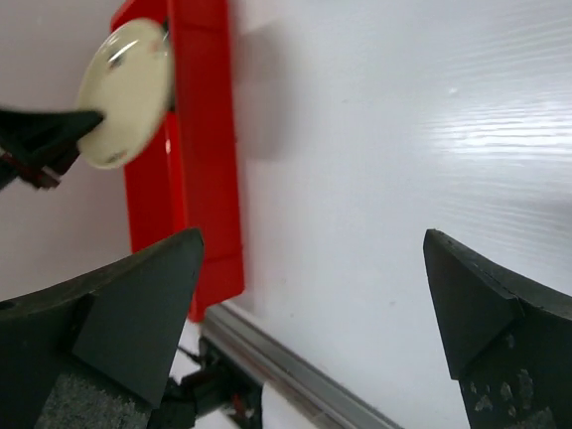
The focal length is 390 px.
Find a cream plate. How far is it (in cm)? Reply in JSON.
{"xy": [126, 83], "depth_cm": 41.1}
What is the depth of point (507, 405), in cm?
8.1
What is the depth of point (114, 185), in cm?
73.5
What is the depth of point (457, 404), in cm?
28.6
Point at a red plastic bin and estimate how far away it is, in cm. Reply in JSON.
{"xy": [200, 196], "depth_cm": 46.8}
